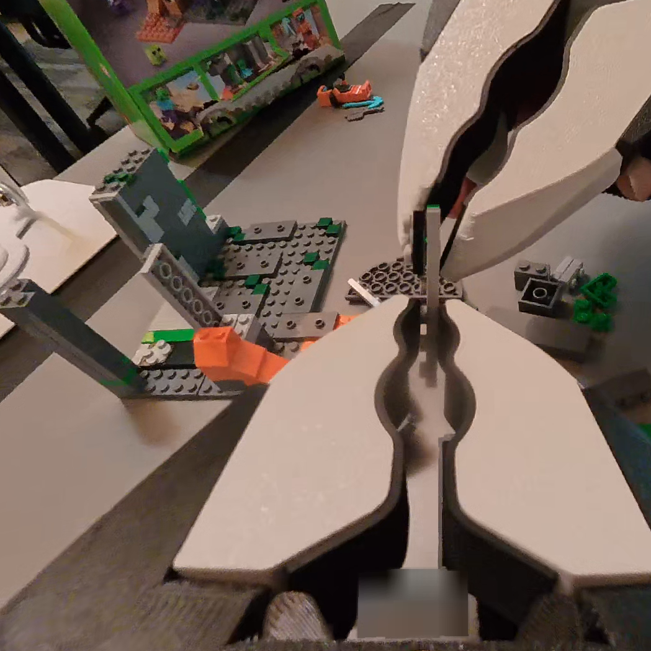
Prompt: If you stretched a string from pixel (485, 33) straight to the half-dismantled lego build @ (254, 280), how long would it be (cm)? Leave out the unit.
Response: 19.6

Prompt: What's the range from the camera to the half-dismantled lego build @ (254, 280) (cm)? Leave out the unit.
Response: 30.6

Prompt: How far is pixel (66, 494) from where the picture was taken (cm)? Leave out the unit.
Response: 25.9

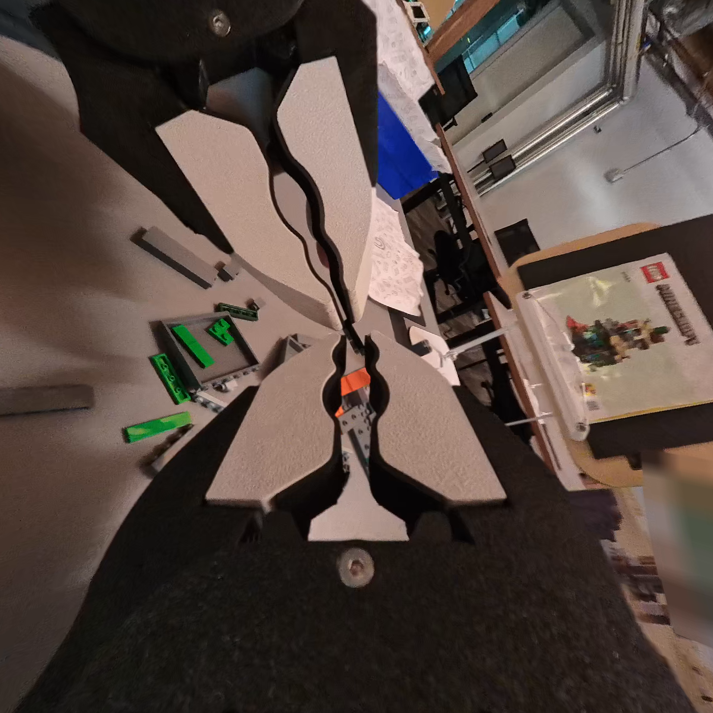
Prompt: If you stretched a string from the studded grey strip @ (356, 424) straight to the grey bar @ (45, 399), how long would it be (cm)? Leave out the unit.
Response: 22.0

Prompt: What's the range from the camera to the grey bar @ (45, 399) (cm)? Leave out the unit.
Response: 13.3

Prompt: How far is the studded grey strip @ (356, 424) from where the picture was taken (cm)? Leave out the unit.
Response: 29.7

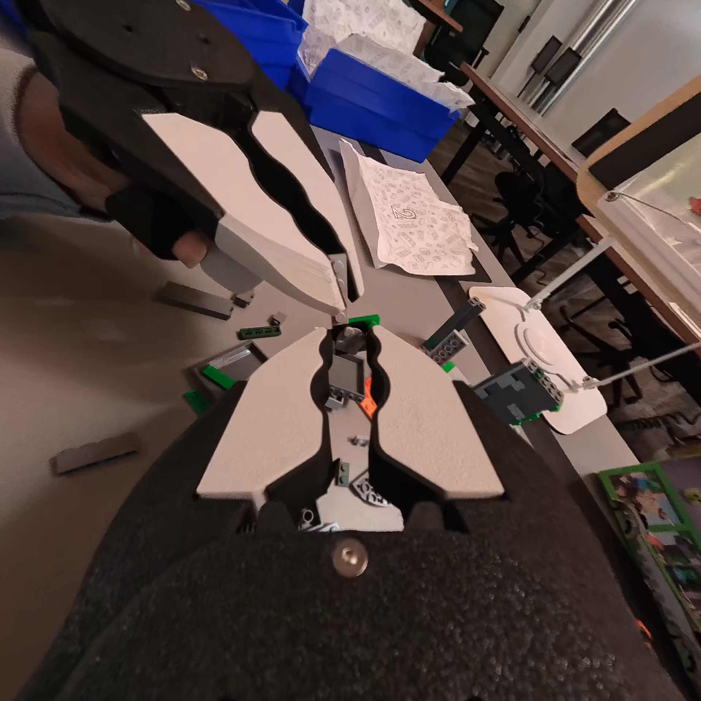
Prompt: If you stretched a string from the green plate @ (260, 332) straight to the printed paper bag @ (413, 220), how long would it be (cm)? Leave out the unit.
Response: 32.3

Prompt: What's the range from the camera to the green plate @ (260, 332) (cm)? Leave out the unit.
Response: 23.9

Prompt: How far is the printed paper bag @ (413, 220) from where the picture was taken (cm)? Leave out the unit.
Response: 44.5

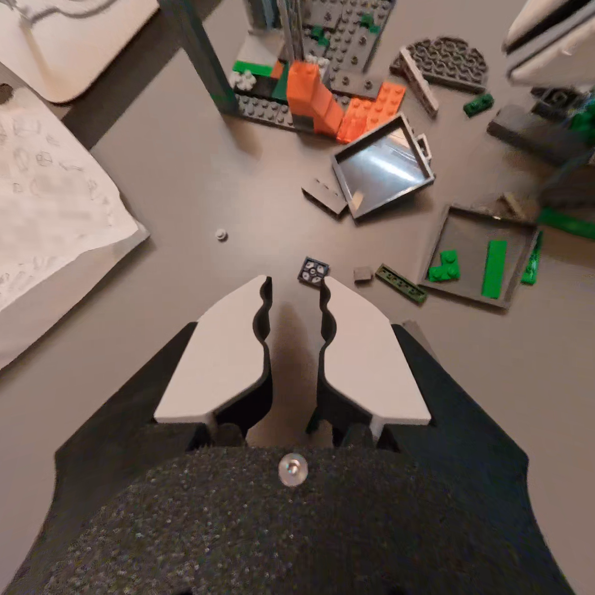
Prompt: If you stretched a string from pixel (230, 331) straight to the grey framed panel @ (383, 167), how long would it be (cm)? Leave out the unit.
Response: 14.4

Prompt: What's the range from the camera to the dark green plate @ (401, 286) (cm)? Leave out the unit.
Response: 15.3

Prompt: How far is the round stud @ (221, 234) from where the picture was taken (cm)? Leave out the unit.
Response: 17.4

